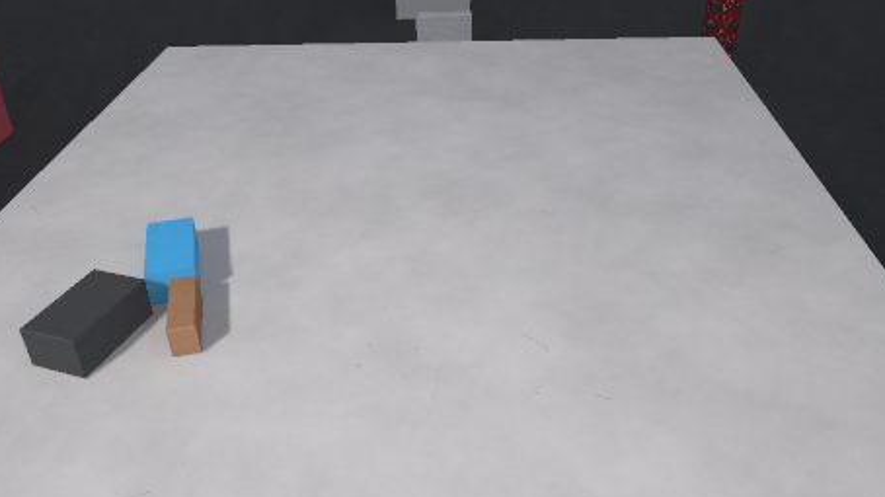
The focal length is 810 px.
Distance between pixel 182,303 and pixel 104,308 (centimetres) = 4
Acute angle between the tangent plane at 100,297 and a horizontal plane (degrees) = 0
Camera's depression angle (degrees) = 32
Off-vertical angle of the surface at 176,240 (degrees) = 90
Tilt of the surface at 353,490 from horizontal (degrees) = 0
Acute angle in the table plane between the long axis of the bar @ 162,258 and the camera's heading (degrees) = 15
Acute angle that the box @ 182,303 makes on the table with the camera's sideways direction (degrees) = 76
